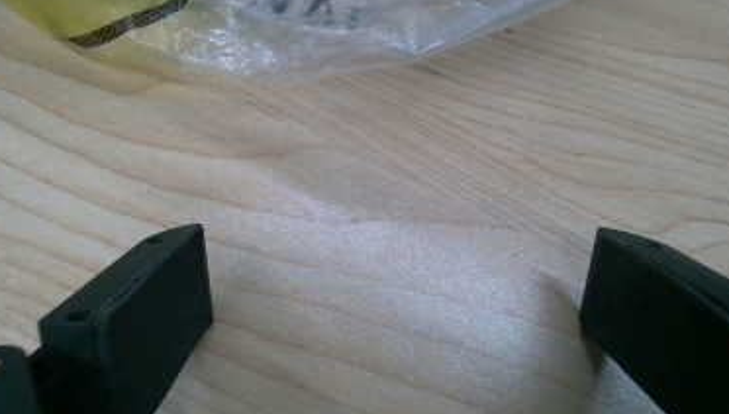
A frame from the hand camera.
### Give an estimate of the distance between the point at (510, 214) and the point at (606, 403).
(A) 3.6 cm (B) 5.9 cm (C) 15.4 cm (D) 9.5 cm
(B)

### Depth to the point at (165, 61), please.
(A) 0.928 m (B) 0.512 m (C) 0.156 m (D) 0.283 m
(C)

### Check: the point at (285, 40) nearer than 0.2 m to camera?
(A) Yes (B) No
(A)

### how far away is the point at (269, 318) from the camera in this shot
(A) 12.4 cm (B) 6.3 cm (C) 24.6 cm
(A)

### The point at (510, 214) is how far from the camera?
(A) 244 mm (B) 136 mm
(B)

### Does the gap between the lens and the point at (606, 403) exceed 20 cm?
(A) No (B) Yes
(A)

